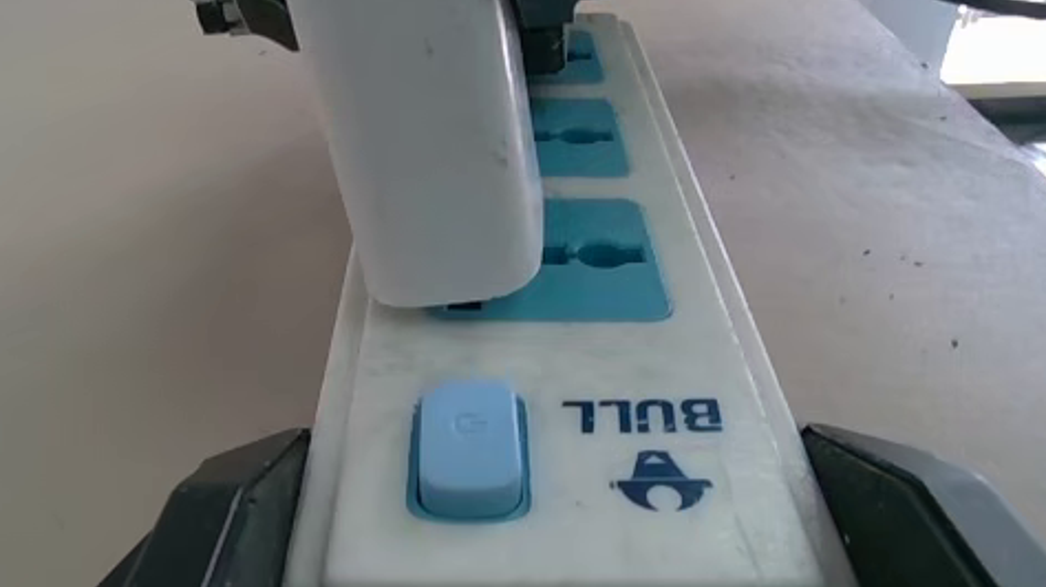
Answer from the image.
Operator: Could you tell me whether the blue switch would fit into a gap 2.7 cm wide? Answer in JSON.
Robot: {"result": true}
Operator: I want to know how far the power strip is from the camera. (in cm) Answer in JSON.
Robot: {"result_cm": 9.0}
Operator: Quick one: depth of the blue switch? (in cm) Answer in JSON.
Robot: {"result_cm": 9.4}
